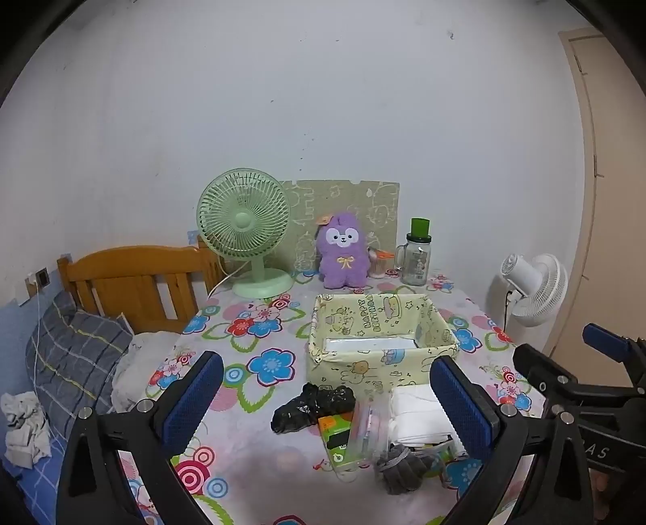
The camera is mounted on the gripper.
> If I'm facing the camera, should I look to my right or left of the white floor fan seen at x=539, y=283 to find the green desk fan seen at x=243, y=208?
right
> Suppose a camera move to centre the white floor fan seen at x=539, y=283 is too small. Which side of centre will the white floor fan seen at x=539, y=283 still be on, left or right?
right
